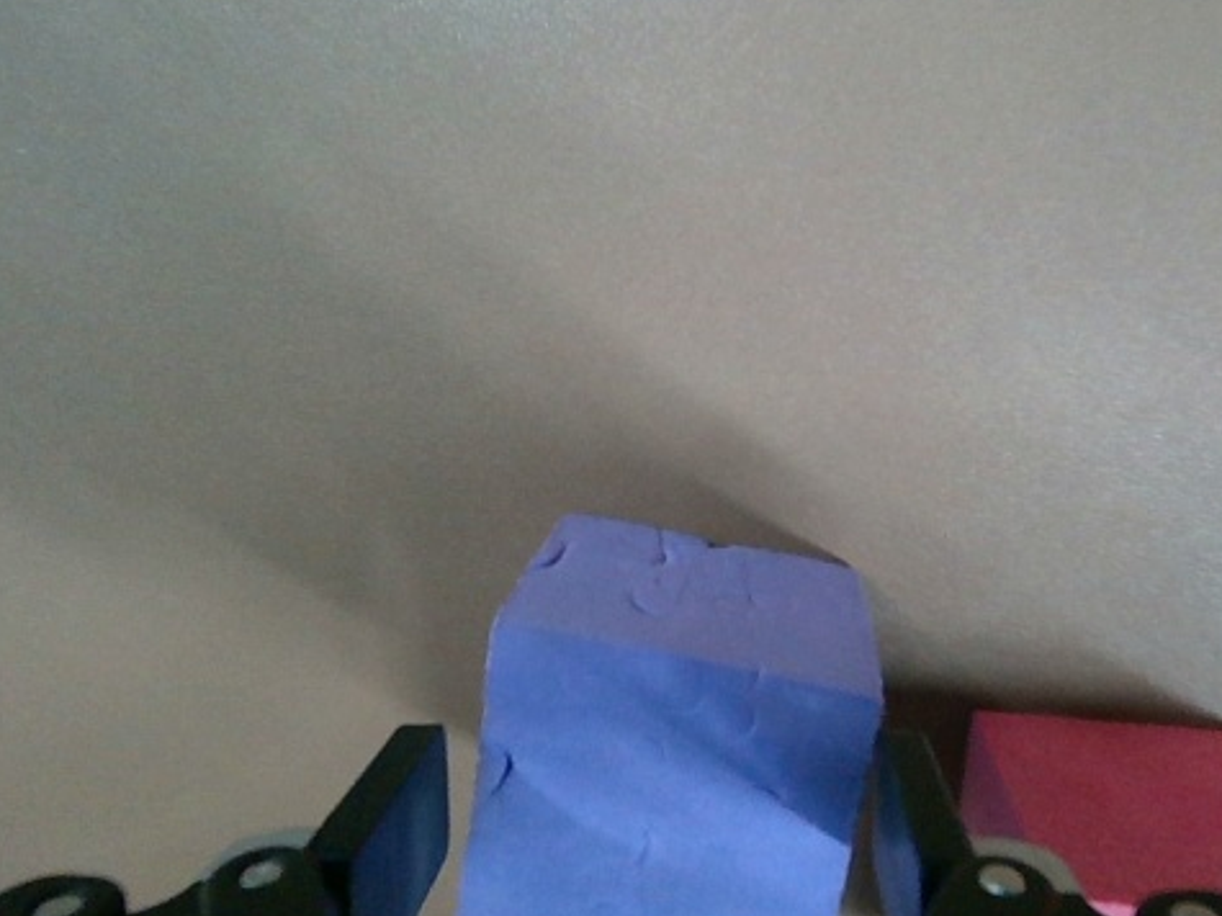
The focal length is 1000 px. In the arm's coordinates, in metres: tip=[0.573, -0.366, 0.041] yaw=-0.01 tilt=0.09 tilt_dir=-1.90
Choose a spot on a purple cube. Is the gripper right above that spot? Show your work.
Purple cube: at (665, 760)
Where the gripper would land: (660, 802)
Offset right in the image ~ 0.003 m
Offset up in the image ~ 0.013 m
Image right, in the arm's axes = (cos(yaw), sin(yaw)) = (cos(-0.01), sin(-0.01)) = (1.000, -0.010)
Image up, in the arm's axes = (-sin(yaw), cos(yaw)) = (0.010, 1.000)
Move = offset right * image right + offset up * image up = 0.003 * (1.000, -0.010) + 0.013 * (0.010, 1.000) = (0.003, 0.013) m
Target = tip + move = (0.573, -0.366) + (0.003, 0.013) = (0.576, -0.353) m
Length of the move = sqrt(0.003**2 + 0.013**2) = 0.013 m
Lined up (within 0.02 m)? 0.013 < 0.02, so yes
